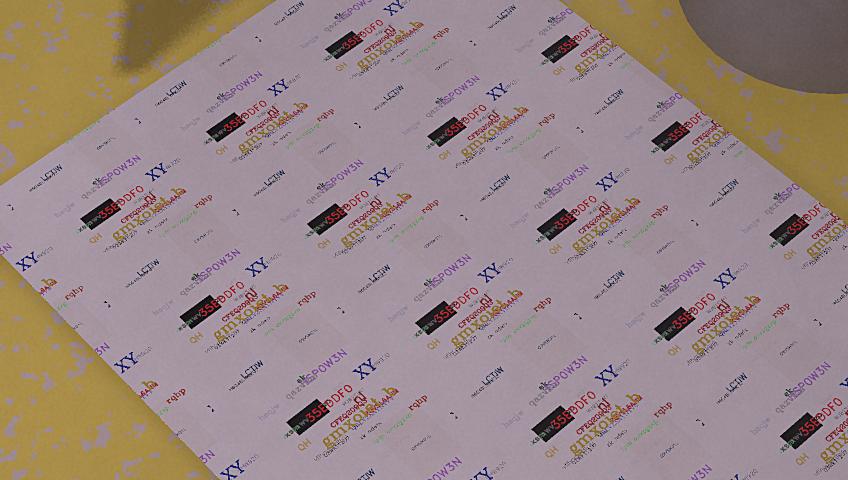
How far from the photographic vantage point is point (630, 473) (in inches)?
24.90

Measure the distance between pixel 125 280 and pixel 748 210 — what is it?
0.673 feet

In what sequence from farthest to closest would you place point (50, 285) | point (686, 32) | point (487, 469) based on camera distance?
point (686, 32)
point (50, 285)
point (487, 469)

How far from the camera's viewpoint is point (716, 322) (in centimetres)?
66.3

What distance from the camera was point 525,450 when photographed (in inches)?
25.12

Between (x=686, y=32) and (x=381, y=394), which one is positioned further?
(x=686, y=32)

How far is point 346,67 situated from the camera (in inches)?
28.71

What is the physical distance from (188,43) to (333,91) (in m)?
0.06

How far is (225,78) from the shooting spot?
72.8 centimetres

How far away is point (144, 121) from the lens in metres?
0.72

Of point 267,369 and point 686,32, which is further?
point 686,32

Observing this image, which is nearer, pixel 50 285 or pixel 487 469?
pixel 487 469

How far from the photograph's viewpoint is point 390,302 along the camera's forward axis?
0.67 meters

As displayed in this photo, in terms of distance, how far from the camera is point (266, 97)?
72.3cm

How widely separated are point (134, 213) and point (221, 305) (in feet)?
0.16

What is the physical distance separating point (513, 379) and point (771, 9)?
6.05 inches

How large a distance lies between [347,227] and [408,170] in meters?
0.03

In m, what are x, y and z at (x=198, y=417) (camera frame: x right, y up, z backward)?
(-0.070, -0.055, -0.649)

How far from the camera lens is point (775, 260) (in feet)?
2.22

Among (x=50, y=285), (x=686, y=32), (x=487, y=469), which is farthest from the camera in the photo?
(x=686, y=32)

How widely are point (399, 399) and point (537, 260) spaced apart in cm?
6.8

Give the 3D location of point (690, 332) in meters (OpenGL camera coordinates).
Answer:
(0.084, -0.029, -0.661)

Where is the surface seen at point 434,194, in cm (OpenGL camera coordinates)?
(0.3, 1.5, -69.6)
